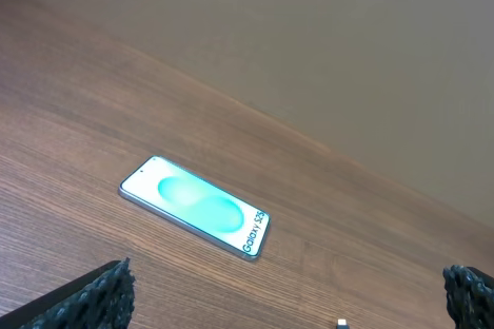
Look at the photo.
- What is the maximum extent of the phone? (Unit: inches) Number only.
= 5.8
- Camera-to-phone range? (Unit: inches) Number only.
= 13.5
